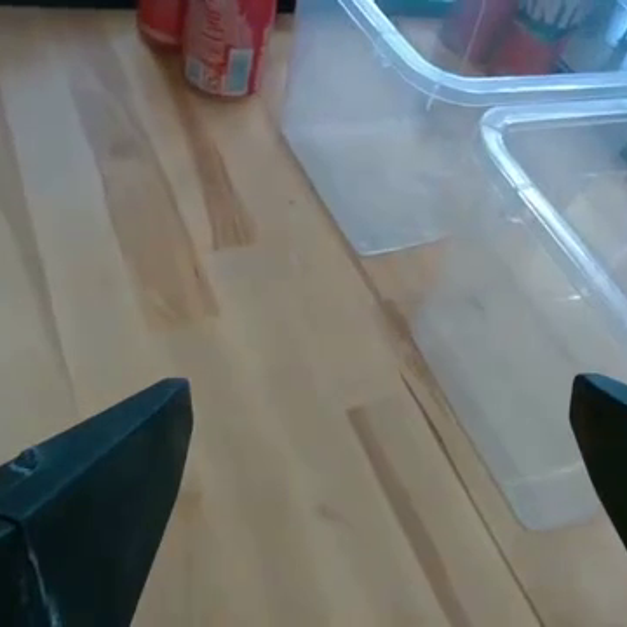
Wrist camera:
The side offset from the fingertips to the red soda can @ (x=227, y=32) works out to 94 millimeters left.
